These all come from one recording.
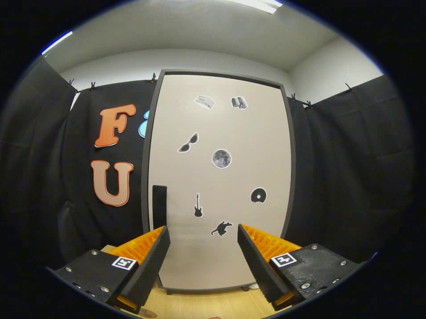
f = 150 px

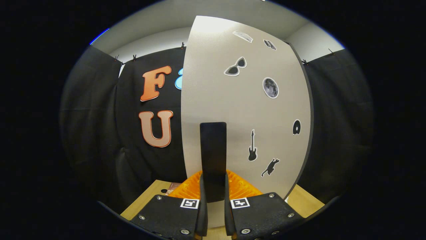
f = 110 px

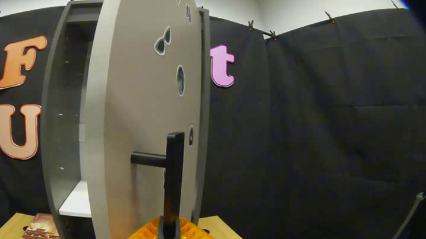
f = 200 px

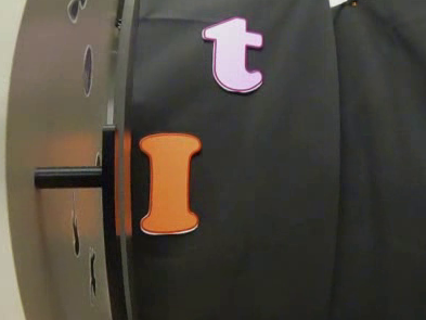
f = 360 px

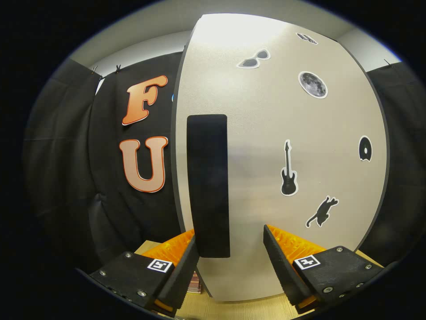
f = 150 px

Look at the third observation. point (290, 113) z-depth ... 48.7 cm
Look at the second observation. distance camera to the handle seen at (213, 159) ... 11.6 cm
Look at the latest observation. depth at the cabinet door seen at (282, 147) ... 13.4 cm
